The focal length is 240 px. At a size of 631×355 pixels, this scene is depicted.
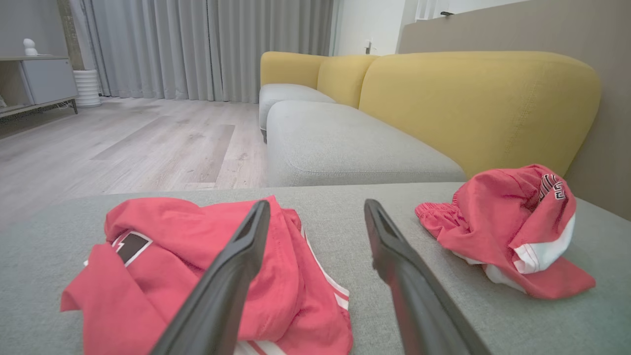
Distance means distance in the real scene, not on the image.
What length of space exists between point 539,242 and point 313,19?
364.8 centimetres

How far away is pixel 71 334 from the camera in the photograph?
17.1 cm

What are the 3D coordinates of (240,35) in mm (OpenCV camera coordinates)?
(-944, -1945, 2998)

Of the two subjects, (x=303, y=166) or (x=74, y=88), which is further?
(x=74, y=88)

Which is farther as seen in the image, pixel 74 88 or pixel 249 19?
pixel 249 19

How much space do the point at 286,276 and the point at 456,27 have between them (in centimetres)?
153.1

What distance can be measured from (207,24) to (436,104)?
313.4 cm

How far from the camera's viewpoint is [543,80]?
59.0cm

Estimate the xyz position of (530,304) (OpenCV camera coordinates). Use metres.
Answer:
(0.210, 0.113, 0.226)

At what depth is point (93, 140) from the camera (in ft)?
5.076

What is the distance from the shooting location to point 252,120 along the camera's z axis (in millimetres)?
2431

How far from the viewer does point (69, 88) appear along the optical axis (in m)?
1.995

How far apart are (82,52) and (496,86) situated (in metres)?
3.806

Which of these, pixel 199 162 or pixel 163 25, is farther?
pixel 163 25

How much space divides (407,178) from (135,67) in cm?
365.2

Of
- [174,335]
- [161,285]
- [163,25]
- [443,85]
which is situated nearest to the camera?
[174,335]

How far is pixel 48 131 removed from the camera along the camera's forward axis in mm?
1634

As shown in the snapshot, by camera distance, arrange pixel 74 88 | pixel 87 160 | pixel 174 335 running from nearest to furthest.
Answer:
pixel 174 335 → pixel 87 160 → pixel 74 88

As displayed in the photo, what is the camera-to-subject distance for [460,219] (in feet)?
0.935

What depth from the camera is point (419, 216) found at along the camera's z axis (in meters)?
0.324

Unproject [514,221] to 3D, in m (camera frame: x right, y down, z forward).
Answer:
(0.229, 0.037, 0.270)

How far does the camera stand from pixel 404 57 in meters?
1.197

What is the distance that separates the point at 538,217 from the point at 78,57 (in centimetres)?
351.9
